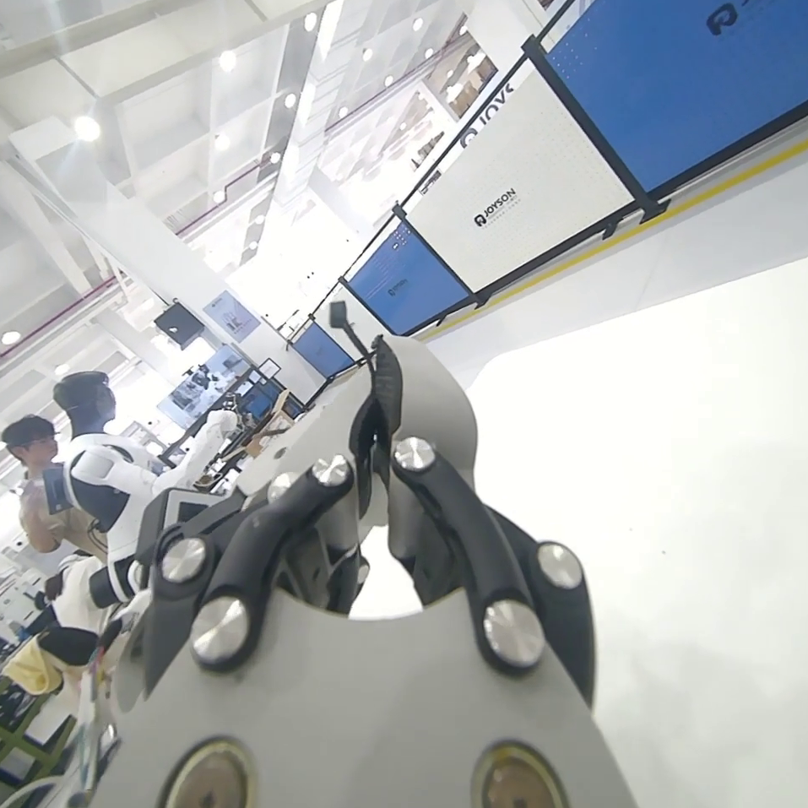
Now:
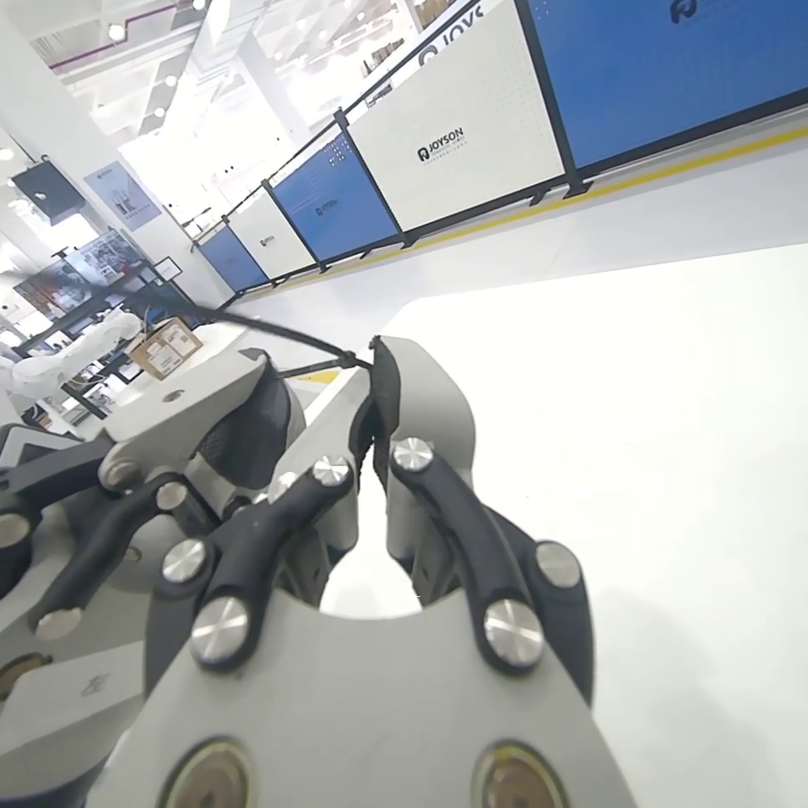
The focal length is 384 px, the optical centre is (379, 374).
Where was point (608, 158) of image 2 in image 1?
[678, 175]
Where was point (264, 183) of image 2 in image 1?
[341, 279]
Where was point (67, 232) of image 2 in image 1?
[192, 353]
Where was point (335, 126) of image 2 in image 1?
[395, 218]
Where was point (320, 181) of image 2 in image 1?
[389, 266]
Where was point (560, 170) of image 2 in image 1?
[627, 198]
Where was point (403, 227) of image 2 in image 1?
[473, 289]
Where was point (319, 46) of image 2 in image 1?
[372, 159]
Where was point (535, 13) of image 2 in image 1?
[563, 75]
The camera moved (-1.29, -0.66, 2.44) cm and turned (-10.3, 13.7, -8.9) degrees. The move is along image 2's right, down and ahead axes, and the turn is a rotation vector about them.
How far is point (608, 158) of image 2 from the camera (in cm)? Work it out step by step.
Match in image 1: (678, 175)
Lens distortion: small
With the camera's turn undone = (678, 175) rotated by (10.3, -13.7, 8.9) degrees = (601, 159)
Disparity in x = 601 - 608 = -7 px, too small to triangulate
Depth ≈ 196.3 cm
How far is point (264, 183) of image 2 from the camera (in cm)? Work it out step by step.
Match in image 1: (341, 279)
Lens distortion: small
With the camera's turn undone = (341, 279) rotated by (10.3, -13.7, 8.9) degrees = (262, 181)
Disparity in x = 262 - 264 = -2 px, too small to triangulate
Depth ≈ 344.3 cm
